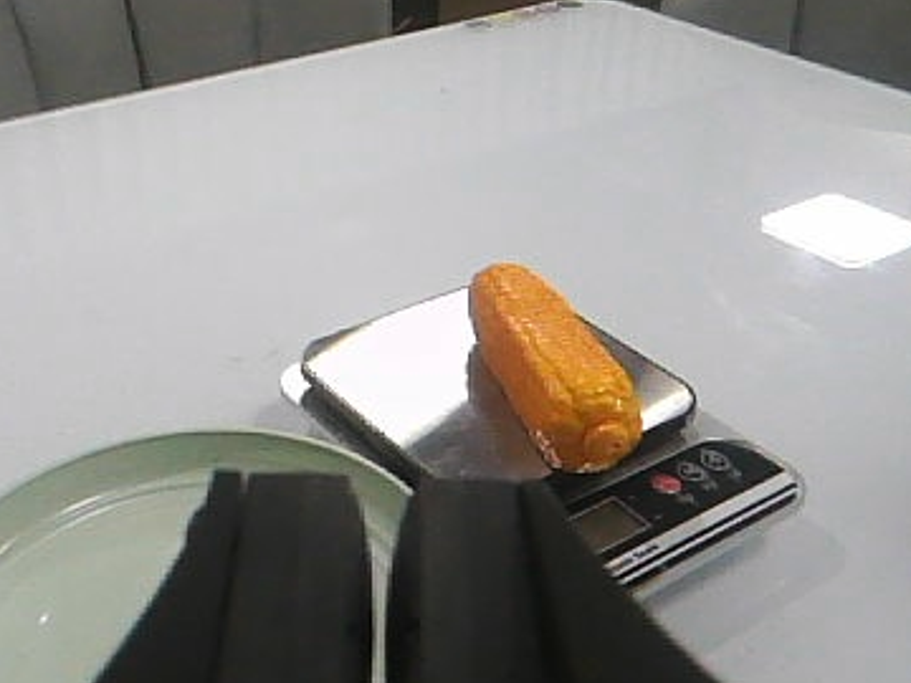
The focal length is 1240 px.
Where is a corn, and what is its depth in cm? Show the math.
Location: (573, 398)
Edge pixels: (504, 393), (595, 337)
Size in pixels = √((595 − 504)² + (393 − 337)²) = 107 px
Physical size ≈ 4.4 cm
Depth = focal length × physical size / size in pixels = 1240 × 4.4 / 107 = 51.0 cm
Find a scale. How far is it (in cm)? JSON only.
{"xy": [398, 383], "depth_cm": 54.9}
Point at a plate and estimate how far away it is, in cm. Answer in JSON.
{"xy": [39, 588], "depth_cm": 47.4}
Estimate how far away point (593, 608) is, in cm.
9.1
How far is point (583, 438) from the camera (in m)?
0.474
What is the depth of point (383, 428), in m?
0.519
